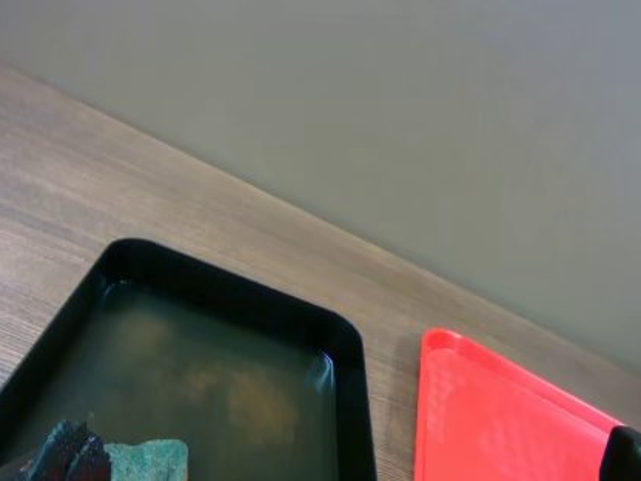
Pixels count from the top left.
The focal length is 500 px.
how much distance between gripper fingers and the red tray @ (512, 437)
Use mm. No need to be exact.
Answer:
Looks like 378 mm.
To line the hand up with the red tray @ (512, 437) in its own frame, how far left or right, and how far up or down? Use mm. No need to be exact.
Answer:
Move 137 mm right and 241 mm down.
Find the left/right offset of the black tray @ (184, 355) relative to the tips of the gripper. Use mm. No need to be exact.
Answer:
It comes to 111 mm left.
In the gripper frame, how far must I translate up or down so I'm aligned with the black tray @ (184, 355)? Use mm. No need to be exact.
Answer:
The gripper should go 116 mm down.
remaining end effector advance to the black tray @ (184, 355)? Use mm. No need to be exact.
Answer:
About 200 mm along the axis.
